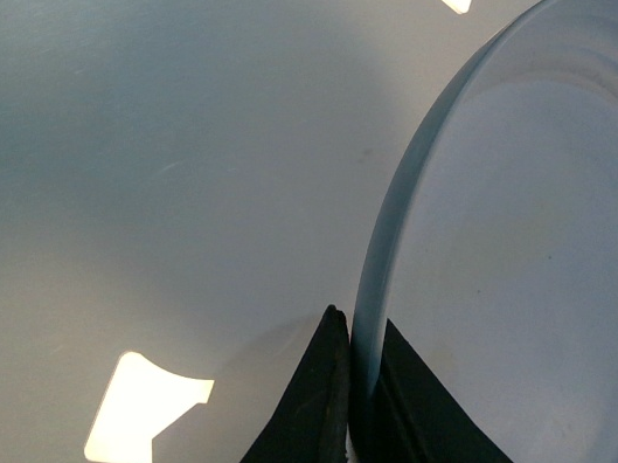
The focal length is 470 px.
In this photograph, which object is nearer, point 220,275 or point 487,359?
point 487,359

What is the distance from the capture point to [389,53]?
0.31 m

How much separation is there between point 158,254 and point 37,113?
3.21 inches

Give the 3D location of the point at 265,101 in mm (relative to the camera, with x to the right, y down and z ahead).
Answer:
(-24, -73, 258)

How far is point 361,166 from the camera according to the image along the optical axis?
0.29 meters

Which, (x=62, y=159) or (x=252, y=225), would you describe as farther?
(x=252, y=225)

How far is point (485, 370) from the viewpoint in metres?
0.14

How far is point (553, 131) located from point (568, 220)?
3.0 cm

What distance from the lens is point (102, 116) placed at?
8.47 inches

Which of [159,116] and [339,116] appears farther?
[339,116]

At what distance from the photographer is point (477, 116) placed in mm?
126

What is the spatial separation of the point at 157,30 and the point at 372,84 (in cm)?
13.7

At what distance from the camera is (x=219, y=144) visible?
0.24 metres

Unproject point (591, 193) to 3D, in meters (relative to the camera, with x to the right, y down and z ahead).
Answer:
(0.097, -0.013, 0.159)

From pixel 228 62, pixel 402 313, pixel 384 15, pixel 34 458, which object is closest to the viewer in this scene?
pixel 402 313

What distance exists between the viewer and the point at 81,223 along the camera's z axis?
0.692ft

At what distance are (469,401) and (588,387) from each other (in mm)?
63

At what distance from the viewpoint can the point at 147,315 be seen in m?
0.23

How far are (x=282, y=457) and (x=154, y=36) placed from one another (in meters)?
0.22

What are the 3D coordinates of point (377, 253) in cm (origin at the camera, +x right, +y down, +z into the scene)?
(1.3, 0.4, 8.9)

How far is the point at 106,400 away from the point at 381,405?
0.598 ft

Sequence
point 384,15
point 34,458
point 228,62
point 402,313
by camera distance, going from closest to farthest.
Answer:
point 402,313 < point 34,458 < point 228,62 < point 384,15

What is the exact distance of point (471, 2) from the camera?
1.178 ft
